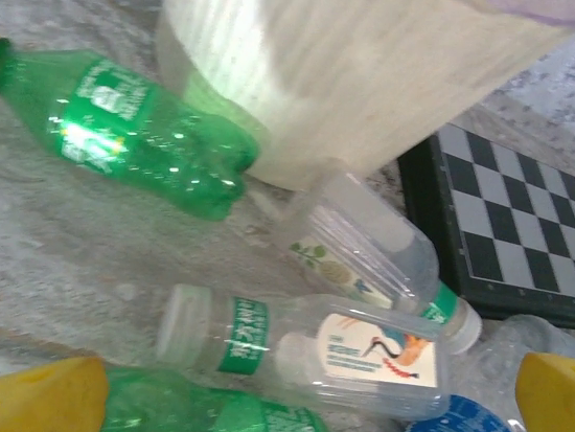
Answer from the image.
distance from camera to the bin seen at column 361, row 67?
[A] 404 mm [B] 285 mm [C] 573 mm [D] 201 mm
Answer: D
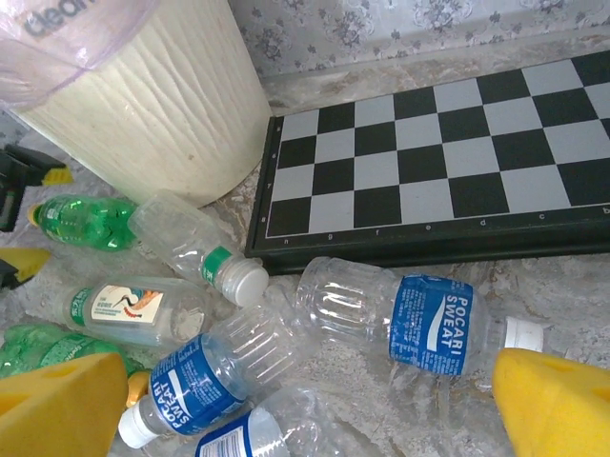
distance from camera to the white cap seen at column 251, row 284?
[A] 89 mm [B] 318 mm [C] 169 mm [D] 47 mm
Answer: B
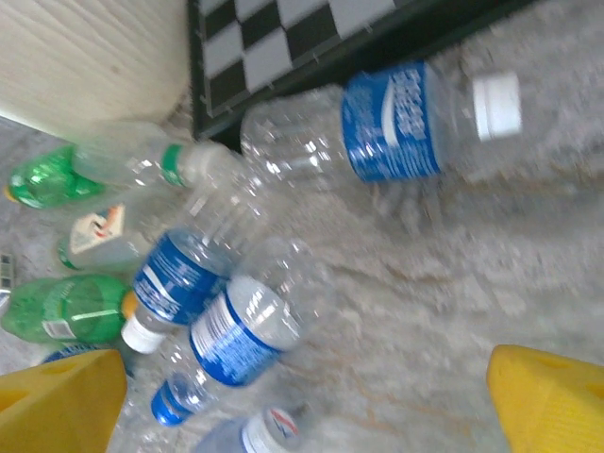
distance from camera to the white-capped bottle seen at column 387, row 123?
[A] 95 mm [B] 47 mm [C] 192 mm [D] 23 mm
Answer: C
